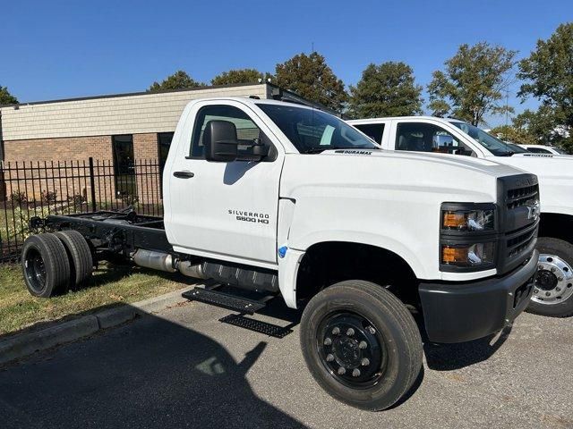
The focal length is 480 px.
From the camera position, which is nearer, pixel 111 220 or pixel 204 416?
pixel 204 416

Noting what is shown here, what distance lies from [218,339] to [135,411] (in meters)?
1.39

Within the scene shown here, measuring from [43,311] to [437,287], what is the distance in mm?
4283

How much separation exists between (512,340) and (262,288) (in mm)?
2494

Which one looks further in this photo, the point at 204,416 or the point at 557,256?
the point at 557,256

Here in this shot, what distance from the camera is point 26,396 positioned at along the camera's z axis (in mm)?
3586

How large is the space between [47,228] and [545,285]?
650 centimetres

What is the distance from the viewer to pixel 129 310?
5324mm

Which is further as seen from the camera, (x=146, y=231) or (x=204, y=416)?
(x=146, y=231)

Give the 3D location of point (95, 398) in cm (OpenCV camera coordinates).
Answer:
(-142, 136, 355)

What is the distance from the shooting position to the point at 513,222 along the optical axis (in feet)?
10.4

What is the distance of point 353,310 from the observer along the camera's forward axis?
3277 mm

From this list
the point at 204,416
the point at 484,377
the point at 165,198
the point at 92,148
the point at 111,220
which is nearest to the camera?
the point at 204,416

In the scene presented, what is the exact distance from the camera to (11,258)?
7.76m

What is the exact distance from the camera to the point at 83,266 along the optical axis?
5.84 metres

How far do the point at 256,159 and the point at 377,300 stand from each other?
1565 millimetres

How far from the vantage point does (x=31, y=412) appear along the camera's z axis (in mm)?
3359

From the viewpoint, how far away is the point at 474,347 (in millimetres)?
4480

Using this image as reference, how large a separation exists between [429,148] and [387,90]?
155 ft

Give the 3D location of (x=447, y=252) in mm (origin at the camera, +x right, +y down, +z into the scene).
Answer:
(981, 232, 2928)

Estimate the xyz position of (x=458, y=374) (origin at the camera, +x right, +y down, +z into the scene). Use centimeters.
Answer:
(142, 132, 394)

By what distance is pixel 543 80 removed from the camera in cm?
3475

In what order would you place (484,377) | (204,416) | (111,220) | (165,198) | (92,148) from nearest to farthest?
(204,416), (484,377), (165,198), (111,220), (92,148)
